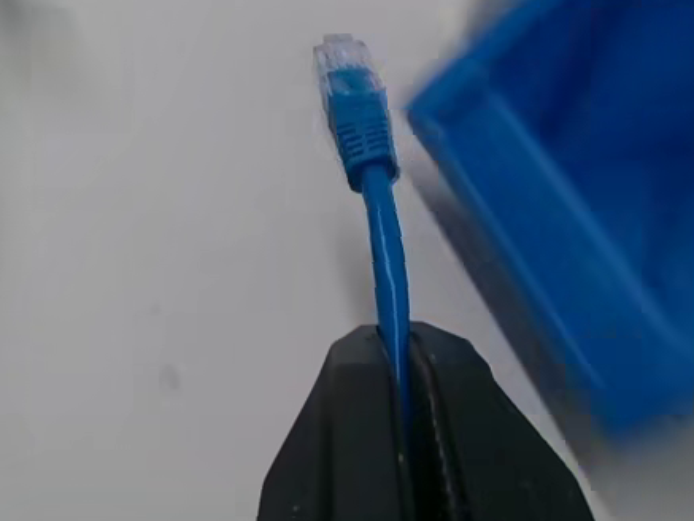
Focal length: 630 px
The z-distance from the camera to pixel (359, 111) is 4.7 inches.
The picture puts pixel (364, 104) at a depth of 4.7 inches.
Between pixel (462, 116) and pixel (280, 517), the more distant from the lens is pixel (462, 116).
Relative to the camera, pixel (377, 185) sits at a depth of 4.4 inches.
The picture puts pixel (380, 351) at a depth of 3.3 inches.
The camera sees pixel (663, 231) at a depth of 8.9 inches.
